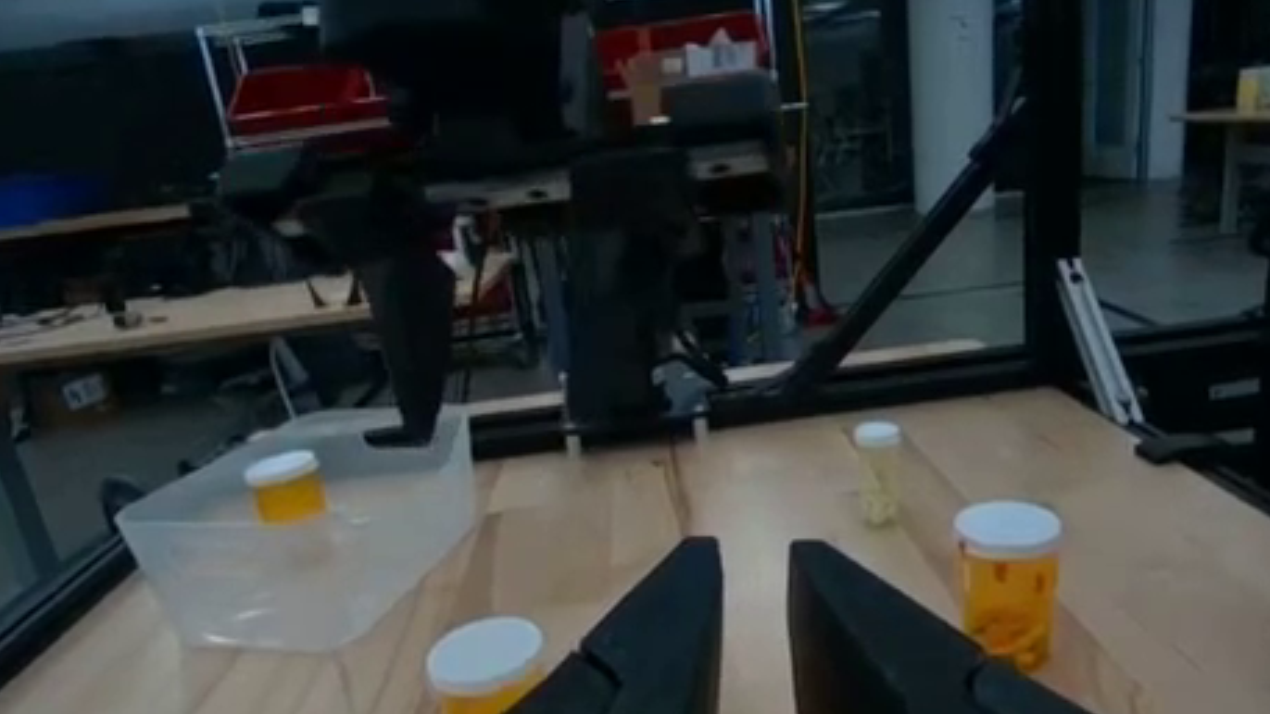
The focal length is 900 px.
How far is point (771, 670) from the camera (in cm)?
43.0
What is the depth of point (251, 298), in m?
2.52
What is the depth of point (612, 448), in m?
0.76
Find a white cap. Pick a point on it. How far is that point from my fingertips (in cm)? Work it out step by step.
Where the fingertips would meet: pixel (770, 590), depth ≈ 11.0 cm
White cap: pixel (487, 657), depth ≈ 34.7 cm
Forward = object depth - fingertip depth = 34.7 - 11.0 = 23.7 cm
Right of the fingertips ≈ -8.7 cm
Down from the fingertips ≈ 6.7 cm
Straight-line distance = √(forward² + right² + down²) = √(23.7² + (-8.7)² + 6.7²) = 26.1 cm
